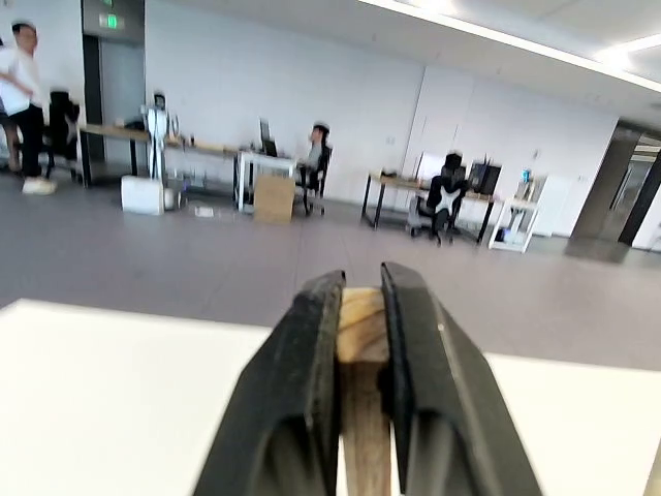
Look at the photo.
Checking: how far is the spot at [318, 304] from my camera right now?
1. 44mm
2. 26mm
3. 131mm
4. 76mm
4. 76mm
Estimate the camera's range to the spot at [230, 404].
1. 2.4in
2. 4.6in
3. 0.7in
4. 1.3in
1. 2.4in
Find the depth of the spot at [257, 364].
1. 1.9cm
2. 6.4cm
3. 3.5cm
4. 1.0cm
2. 6.4cm
